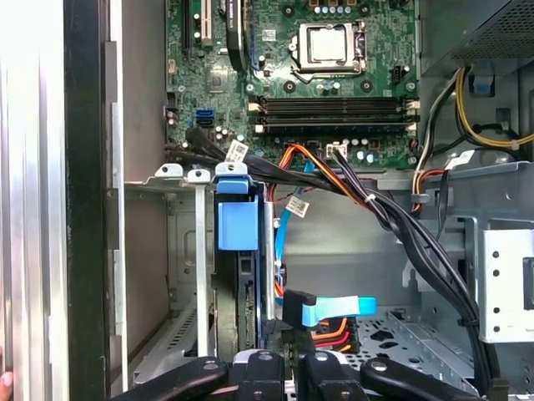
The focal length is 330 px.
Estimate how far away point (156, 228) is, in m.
0.298
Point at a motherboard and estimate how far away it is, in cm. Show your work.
Location: (271, 74)
Edge pixels: (167, 85), (417, 85)
Size in pixels = 417 - 167 = 250 px
Actual size ~ 24.6 cm
Depth = focal length * actual size / size in pixels = 330 * 24.6 / 250 = 32.5 cm
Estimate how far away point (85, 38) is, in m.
0.163
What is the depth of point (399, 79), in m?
0.318
